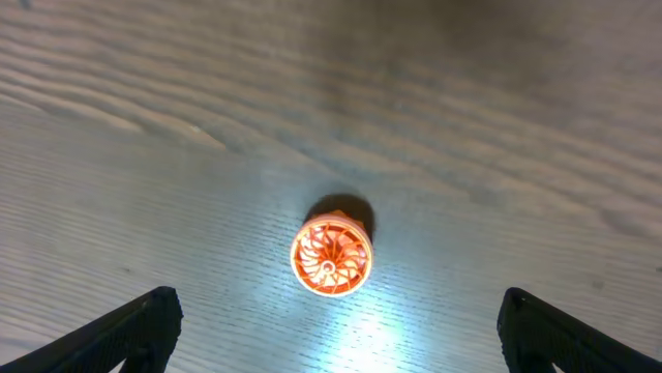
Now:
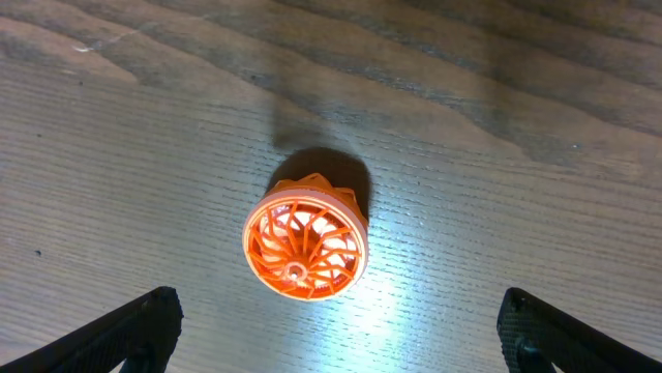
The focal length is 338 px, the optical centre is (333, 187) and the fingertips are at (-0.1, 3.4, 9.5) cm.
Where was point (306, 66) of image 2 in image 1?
[335, 144]
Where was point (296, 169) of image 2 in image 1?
[324, 207]
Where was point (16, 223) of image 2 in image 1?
[114, 245]
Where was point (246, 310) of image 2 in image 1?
[279, 316]
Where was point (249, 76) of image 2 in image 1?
[300, 148]
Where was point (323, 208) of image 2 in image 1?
[345, 228]
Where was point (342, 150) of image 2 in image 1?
[355, 195]
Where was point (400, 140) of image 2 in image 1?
[392, 189]
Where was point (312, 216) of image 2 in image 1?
[337, 233]
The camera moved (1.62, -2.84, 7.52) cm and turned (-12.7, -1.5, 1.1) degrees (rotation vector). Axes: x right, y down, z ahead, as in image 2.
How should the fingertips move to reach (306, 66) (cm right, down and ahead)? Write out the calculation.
Match in image 1: (335, 144)
Lens distortion: small
Without the rotation = (335, 144) rotated by (12.7, 1.5, -1.1) degrees = (343, 64)
Shift in x = 343 − 306 = 37 px
Pixels from centre = 343 − 333 = 10 px
Depth = (focal length × move right − pixels from centre × move ahead) / shift = (338 × 1.62 − 10 × 7.52) / 37 = (547.56 − 75.2) / 37 = 472.36 / 37 = 12.8 cm
Right of the camera = (x − centre x) × depth / focal length = (306 − 333) × 12.8 / 338 = -1.0 cm
Down from the camera = (y − centre y) × depth / focal length = (66 − 187) × 12.8 / 338 = -4.6 cm
From the fingertips = (right, down, depth) − fingertips = (-1.0, -4.6, 12.8) − (-0.1, 3.4, 9.5) = (-0.9, -8.0, 3.3) cm
Is that point where the fingertips would close? no
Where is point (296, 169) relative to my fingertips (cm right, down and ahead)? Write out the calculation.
Match in image 1: (324, 207)
Lens distortion: small
Without the rotation = (324, 207) rotated by (12.7, 1.5, -1.1) degrees = (332, 132)
Shift in y = 132 − 169 = -37 px
Pixels from centre = 132 − 187 = -55 px
Depth = (focal length × move down − pixels from centre × move ahead) / shift = (338 × (-2.84) − (-55) × 7.52) / (-37) = (-959.92 − (-413.6)) / (-37) = -546.32 / (-37) = 14.8 cm
Right of the camera = (x − centre x) × depth / focal length = (296 − 333) × 14.8 / 338 = -1.6 cm
Down from the camera = (y − centre y) × depth / focal length = (169 − 187) × 14.8 / 338 = -0.8 cm
From the fingertips = (right, down, depth) − fingertips = (-1.6, -0.8, 14.8) − (-0.1, 3.4, 9.5) = (-1.5, -4.2, 5.3) cm
Is that point where the fingertips would close? no
